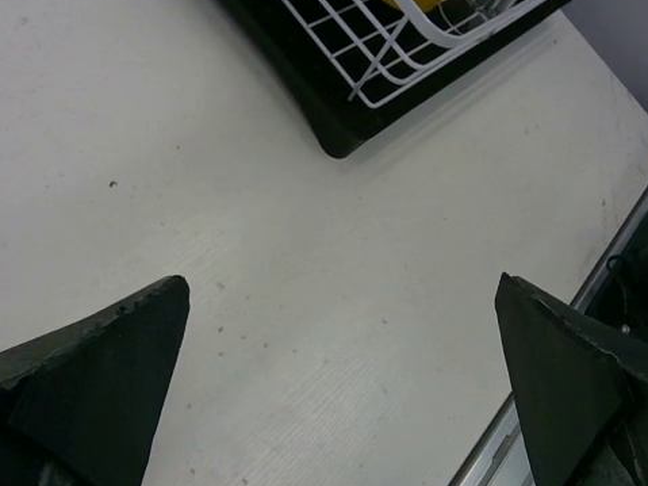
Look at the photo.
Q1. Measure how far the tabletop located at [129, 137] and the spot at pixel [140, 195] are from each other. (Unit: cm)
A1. Roughly 4.5 centimetres.

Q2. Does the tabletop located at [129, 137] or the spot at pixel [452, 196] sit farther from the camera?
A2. It's the spot at pixel [452, 196].

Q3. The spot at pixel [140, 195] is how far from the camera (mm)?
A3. Roughly 363 millimetres.

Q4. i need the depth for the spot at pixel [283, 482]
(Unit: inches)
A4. 13.2 inches.

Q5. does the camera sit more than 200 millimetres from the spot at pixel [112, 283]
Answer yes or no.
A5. Yes.

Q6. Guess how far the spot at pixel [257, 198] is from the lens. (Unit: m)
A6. Close to 0.396 metres.

